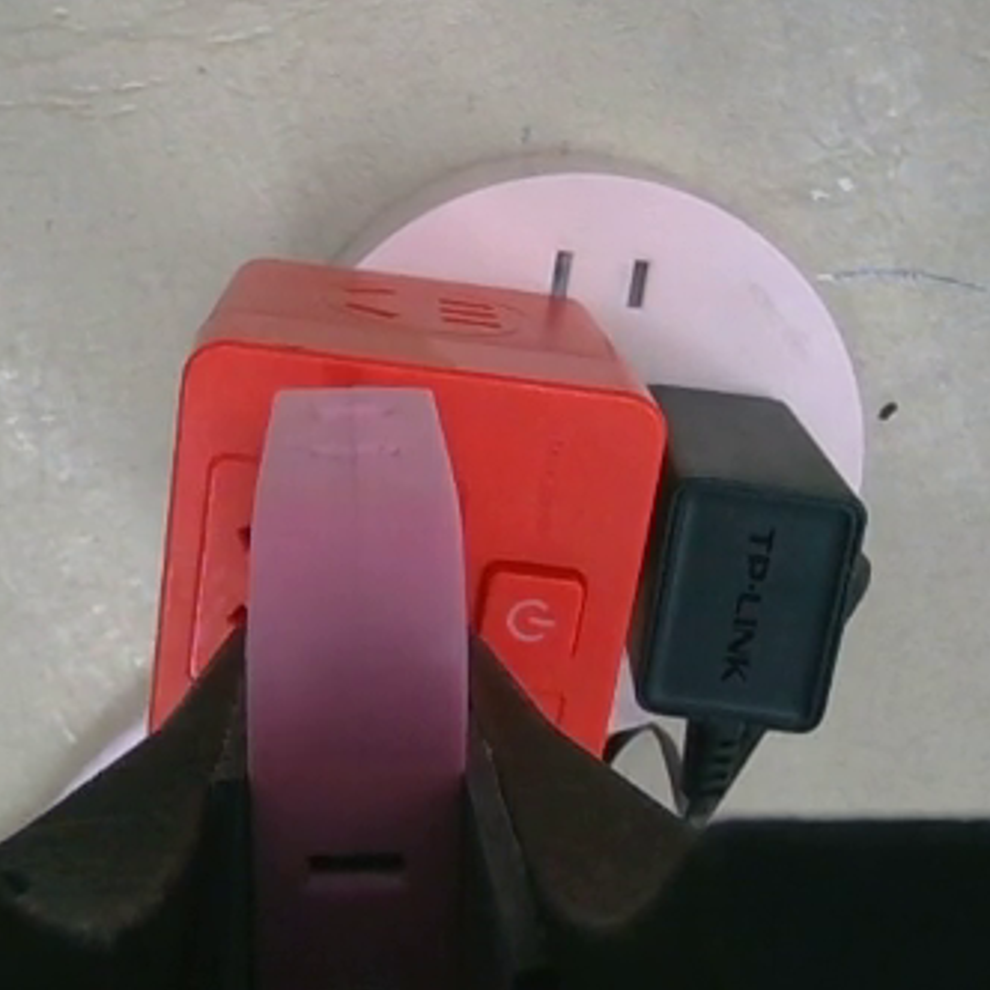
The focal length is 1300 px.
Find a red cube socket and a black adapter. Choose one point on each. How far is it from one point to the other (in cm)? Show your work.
Red cube socket: pixel (550, 415), depth ≈ 15.7 cm
Black adapter: pixel (749, 565), depth ≈ 17.1 cm
Gap in the image plane ≈ 3.5 cm
Depth gap = 17.1 - 15.7 = 1.4 cm
Straight-line distance = √(gap in the image plane² + depth gap²) = √(3.5² + 1.4²) = 3.8 cm
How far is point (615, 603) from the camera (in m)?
0.162
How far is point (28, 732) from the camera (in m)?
0.264
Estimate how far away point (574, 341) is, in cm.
18.0
